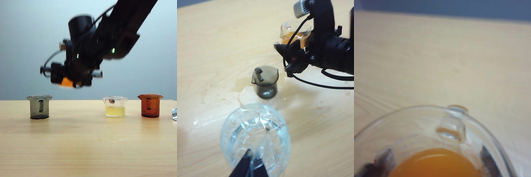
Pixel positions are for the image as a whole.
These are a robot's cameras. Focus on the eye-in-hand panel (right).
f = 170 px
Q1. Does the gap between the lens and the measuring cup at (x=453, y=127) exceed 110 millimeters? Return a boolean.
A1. true

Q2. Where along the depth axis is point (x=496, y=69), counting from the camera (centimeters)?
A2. 30.9 centimeters

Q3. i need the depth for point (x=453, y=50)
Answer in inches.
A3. 14.8 inches

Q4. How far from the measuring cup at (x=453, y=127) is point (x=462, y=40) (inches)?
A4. 9.8 inches

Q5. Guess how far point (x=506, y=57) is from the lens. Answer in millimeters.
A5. 332 millimeters

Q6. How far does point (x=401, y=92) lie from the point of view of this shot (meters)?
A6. 0.294 meters

